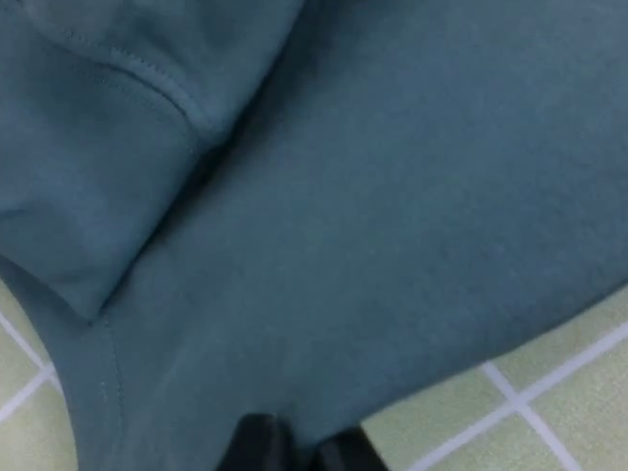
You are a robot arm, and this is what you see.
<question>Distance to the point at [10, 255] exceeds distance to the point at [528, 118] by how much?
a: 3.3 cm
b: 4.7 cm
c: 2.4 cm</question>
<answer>b</answer>
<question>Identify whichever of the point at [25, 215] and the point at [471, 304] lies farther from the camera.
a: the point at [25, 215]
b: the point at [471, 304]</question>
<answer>a</answer>
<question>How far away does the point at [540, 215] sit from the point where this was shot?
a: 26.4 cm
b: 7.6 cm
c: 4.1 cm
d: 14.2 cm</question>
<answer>d</answer>
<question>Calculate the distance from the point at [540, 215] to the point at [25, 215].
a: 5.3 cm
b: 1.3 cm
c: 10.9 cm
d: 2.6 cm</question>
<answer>c</answer>
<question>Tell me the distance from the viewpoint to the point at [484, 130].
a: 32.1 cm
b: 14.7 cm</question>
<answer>b</answer>
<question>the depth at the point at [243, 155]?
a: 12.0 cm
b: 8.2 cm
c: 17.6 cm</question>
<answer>c</answer>
